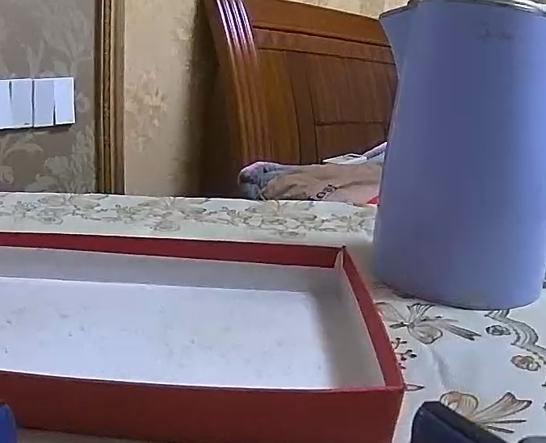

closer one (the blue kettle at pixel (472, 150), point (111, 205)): the blue kettle at pixel (472, 150)
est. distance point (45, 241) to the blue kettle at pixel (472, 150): 13 in
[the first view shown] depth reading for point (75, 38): 43 in
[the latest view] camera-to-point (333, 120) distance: 62 in
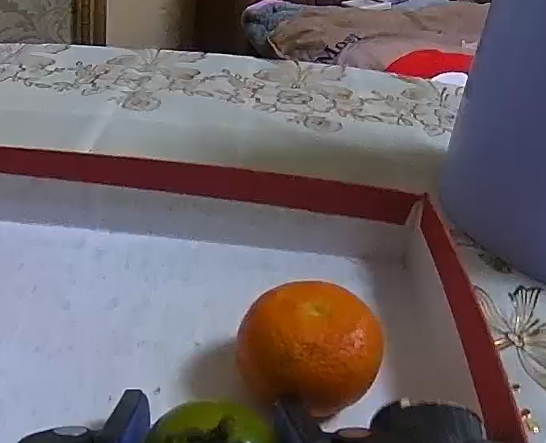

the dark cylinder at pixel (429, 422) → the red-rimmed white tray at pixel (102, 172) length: 7 in
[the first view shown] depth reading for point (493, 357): 14 in
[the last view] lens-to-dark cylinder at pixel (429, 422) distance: 6 in
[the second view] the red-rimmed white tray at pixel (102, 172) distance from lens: 10 in
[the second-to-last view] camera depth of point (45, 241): 17 in
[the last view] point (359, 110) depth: 18 in
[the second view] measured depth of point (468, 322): 8 in
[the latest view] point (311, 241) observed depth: 10 in
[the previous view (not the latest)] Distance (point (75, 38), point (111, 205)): 23 in
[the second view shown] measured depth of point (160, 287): 9 in
